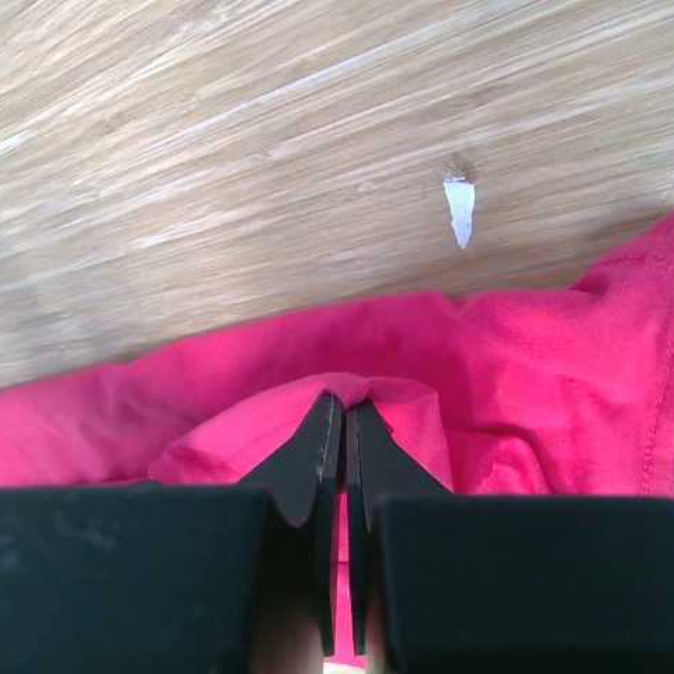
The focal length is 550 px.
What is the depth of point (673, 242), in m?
0.157
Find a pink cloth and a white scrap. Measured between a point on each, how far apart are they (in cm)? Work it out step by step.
Pink cloth: pixel (531, 392), depth ≈ 17.8 cm
White scrap: pixel (459, 190), depth ≈ 18.3 cm
Offset across the image ≈ 7.0 cm
Depth offset = 18.3 - 17.8 = 0.5 cm
Straight-line distance = √(offset across the image² + depth offset²) = √(7.0² + 0.5²) = 7.0 cm
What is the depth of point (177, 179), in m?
0.227
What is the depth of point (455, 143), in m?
0.178
